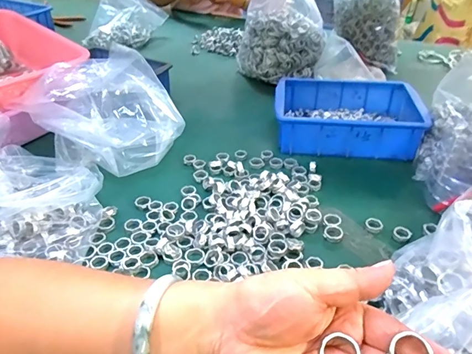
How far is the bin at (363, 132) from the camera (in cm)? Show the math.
Endpoints: (275, 116), (431, 120)
Physical size: about 27.7 cm
Apparent size = sqrt((431 - 275)^2 + (120 - 116)^2) = 156 px
Focal length: about 390 px
Depth = focal length * physical size / apparent size = 390 * 27.7 / 156 = 69.2 cm
